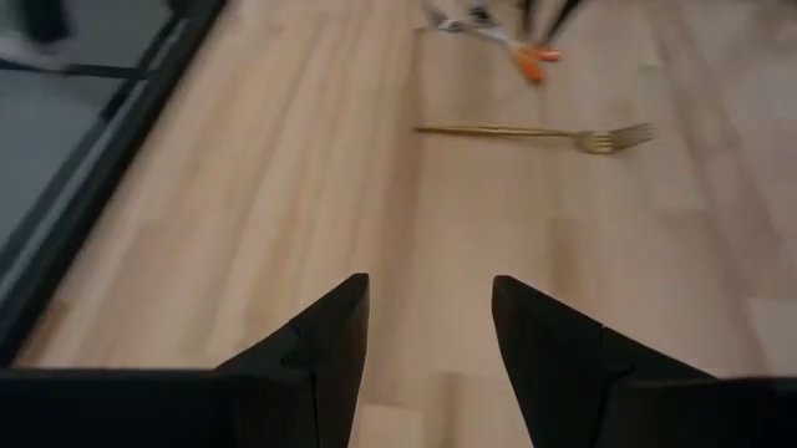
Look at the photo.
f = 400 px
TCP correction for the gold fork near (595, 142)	right 17.3 cm and up 0.2 cm
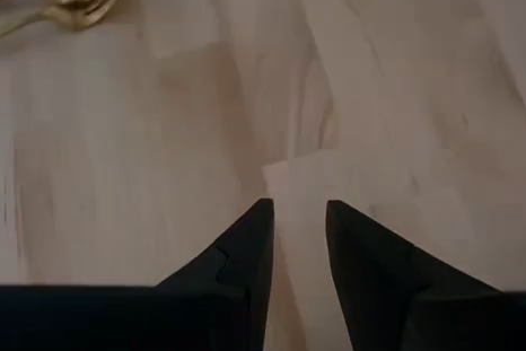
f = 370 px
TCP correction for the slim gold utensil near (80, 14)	left 12.9 cm and up 6.2 cm
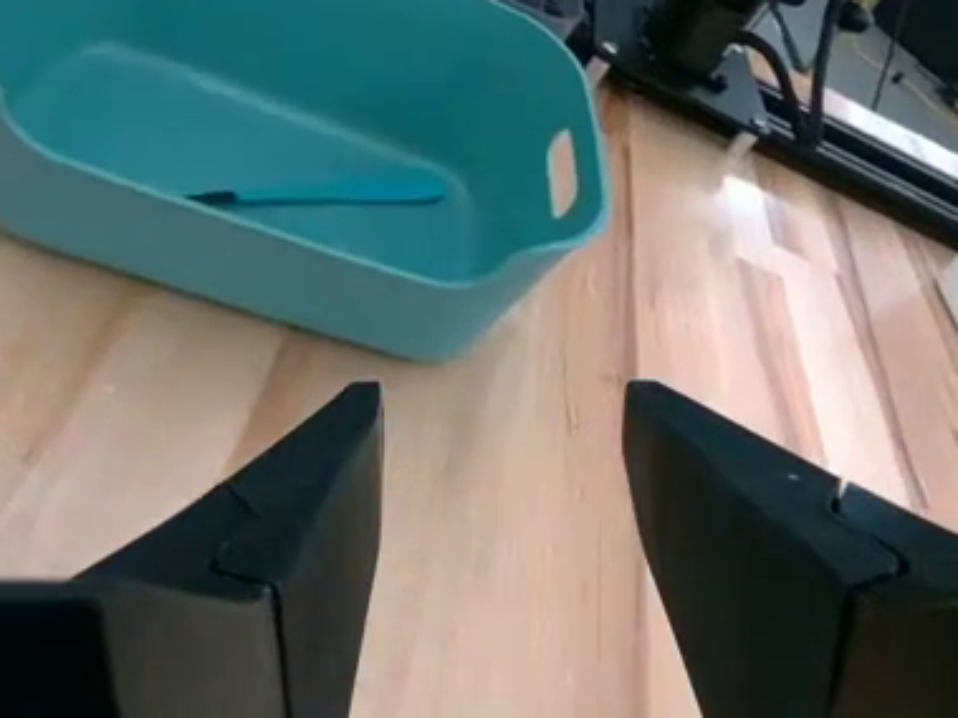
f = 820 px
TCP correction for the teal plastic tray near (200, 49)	left 11.3 cm and up 2.1 cm
